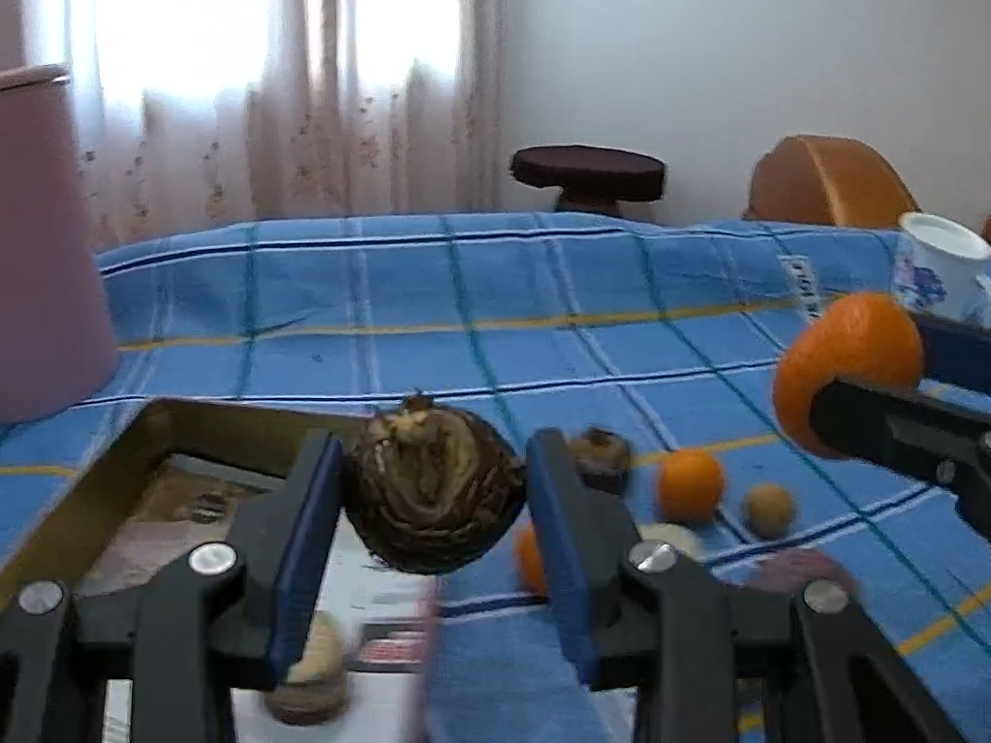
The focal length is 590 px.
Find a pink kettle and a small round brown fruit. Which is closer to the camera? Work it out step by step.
Pink kettle: pixel (12, 278), depth: about 29.0 cm
Small round brown fruit: pixel (431, 479), depth: about 11.3 cm
Depths: 11.3 < 29.0
Closer: small round brown fruit
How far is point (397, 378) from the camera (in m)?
0.37
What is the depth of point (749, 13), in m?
2.03
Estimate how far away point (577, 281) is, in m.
0.45
